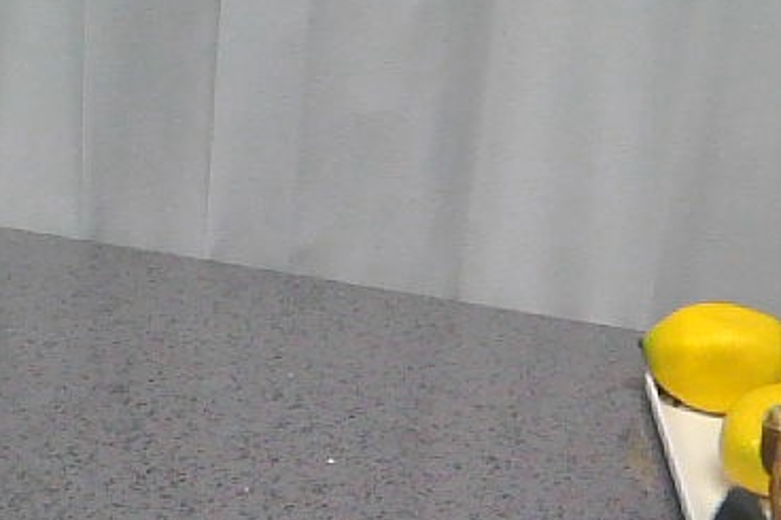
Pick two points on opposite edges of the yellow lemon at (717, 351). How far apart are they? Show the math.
Actual size ≈ 7.9 cm
Opposite edges: (656, 384), (779, 320)
Size in pixels = √((779 - 656)² + (384 - 320)²) = 139 px
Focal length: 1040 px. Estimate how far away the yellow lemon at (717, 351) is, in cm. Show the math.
Distance from the camera = focal length · actual size / size in pixels = 1040 · 7.9 / 139 = 59.1 cm
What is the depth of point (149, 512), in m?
0.436
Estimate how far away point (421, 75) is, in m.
0.695
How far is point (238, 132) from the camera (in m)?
0.713
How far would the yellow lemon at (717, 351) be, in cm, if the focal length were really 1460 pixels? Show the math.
Distance from the camera = focal length · actual size / size in pixels = 1460 · 7.9 / 139 = 83.0 cm
